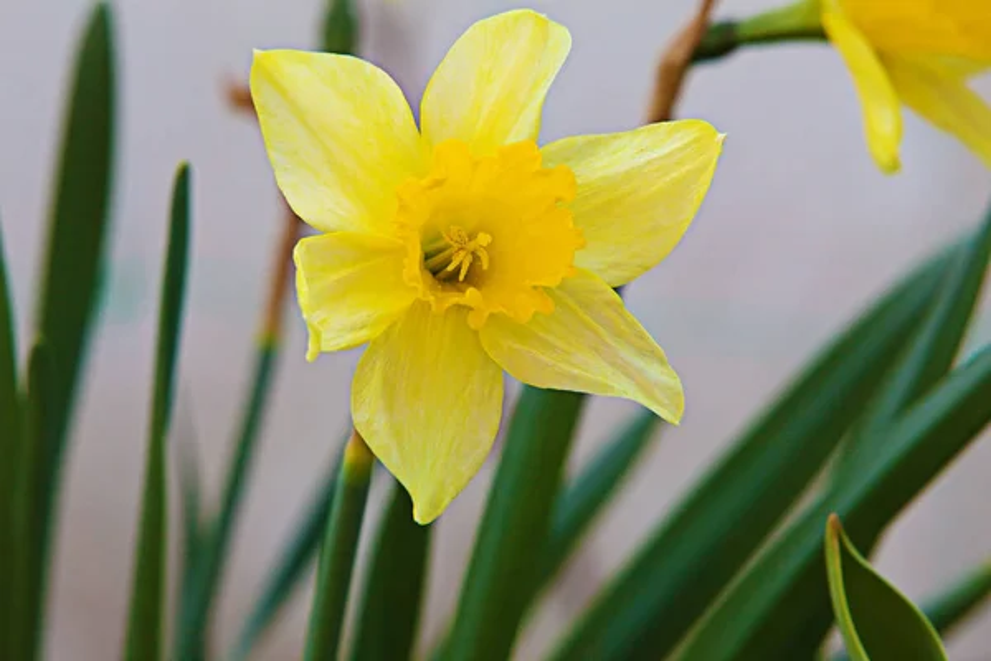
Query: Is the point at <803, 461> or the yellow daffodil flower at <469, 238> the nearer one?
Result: yellow daffodil flower at <469, 238>
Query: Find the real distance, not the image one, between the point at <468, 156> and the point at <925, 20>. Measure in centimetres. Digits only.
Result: 9.9
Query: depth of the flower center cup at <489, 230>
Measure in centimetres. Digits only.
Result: 23.7
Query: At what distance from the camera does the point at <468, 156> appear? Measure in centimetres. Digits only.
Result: 22.3
